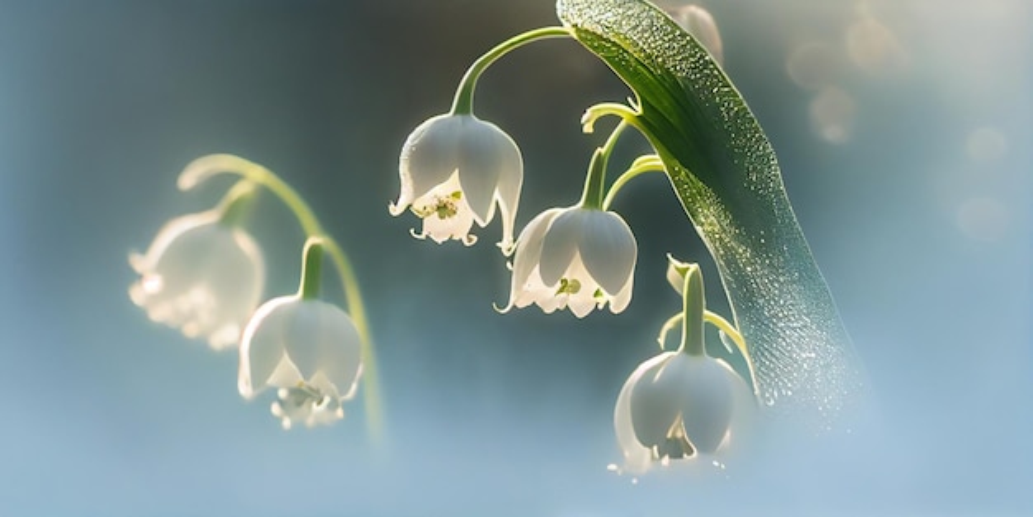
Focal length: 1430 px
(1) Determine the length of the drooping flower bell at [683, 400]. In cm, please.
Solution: 1.1
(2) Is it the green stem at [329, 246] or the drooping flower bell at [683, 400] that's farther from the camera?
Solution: green stem
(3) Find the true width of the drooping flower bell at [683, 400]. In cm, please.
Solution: 0.8
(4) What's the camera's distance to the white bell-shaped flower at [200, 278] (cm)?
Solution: 9.4
